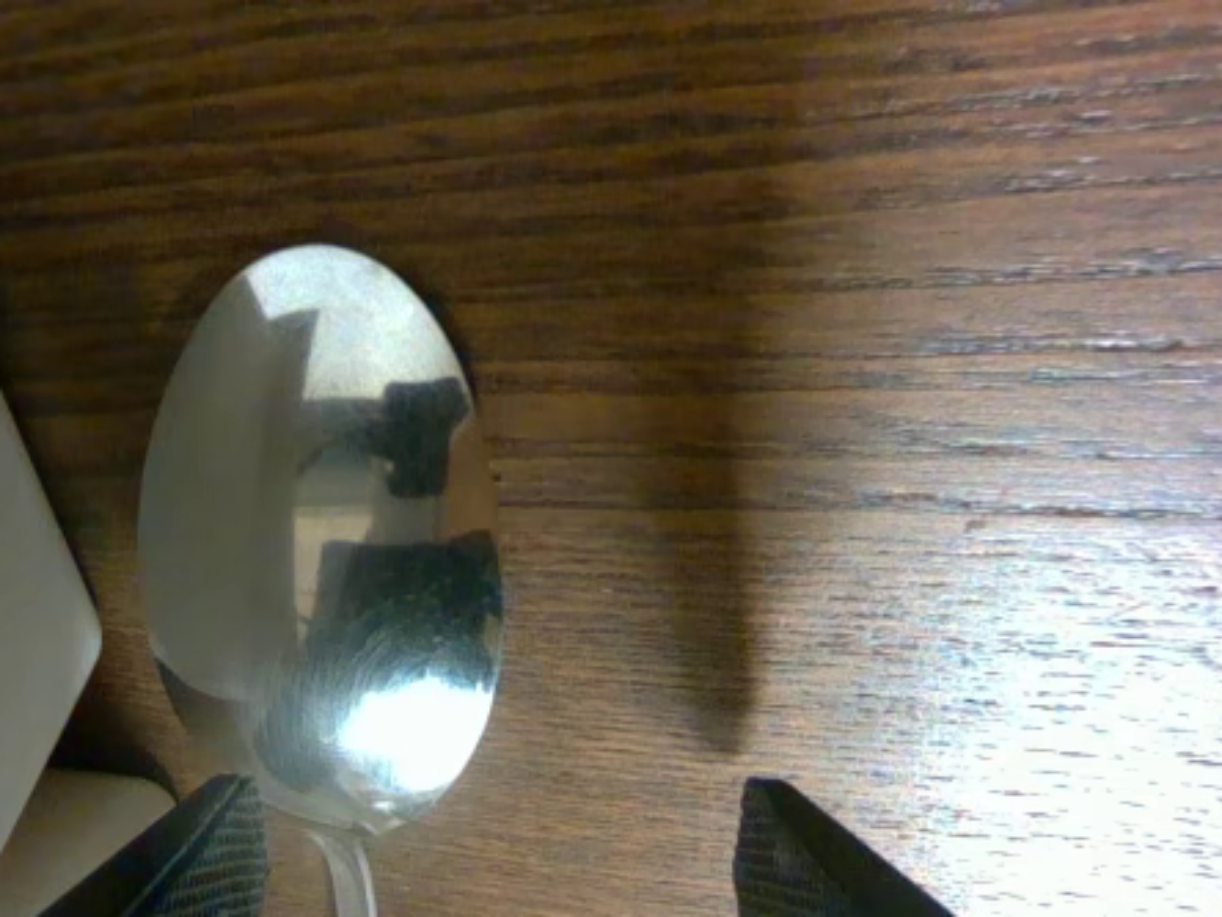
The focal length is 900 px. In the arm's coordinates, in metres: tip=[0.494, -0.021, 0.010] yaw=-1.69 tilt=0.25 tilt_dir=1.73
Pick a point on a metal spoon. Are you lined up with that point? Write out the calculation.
Metal spoon: at (323, 593)
Spot straight below the gripper: (521, 718)
Error right in the picture ≈ -0.021 m
Error up in the picture ≈ 0.019 m
Picture right, in the arm's axes = (cos(yaw), sin(yaw)) = (cos(-1.69), sin(-1.69)) = (-0.119, -0.993)
Picture up, in the arm's axes = (-sin(yaw), cos(yaw)) = (0.993, -0.119)
Move = error right · picture right + error up · picture up = -0.021 · (-0.119, -0.993) + 0.019 · (0.993, -0.119) = (0.021, 0.019) m
Target = tip + move = (0.494, -0.021) + (0.021, 0.019) = (0.515, -0.002) m
Distance to move = √(0.021² + 0.019²) = 0.028 m
Lined up (within 0.02 m)? 0.028 ≥ 0.02, so no
